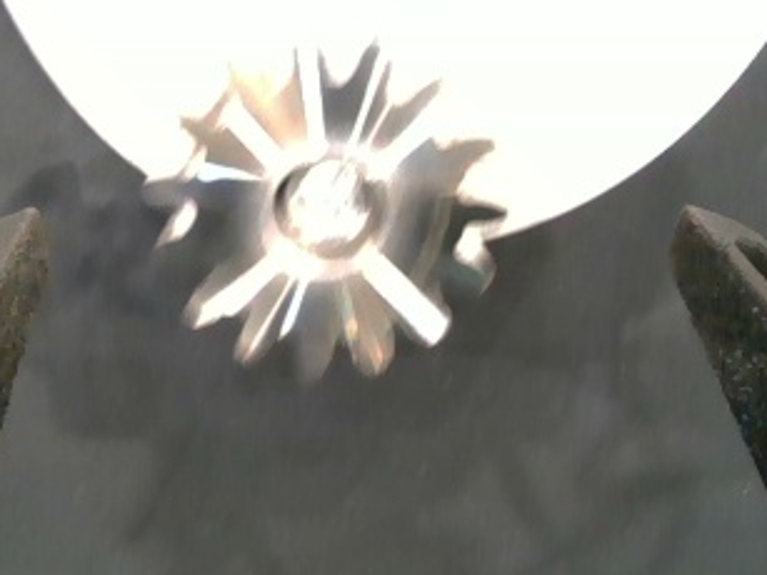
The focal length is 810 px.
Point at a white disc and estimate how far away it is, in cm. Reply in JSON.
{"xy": [590, 41], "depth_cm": 13.2}
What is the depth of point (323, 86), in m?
0.112
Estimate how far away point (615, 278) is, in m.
0.157
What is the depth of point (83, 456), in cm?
17.5
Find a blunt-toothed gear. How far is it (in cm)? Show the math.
Position in the image: (318, 178)
Opposite edges: (291, 73), (376, 374)
Apparent span = √((376 − 291)² + (374 − 73)²) = 313 px
Actual span ≈ 4.2 cm
Depth = focal length × actual span ÷ apparent span = 810 × 4.2 ÷ 313 = 10.9 cm
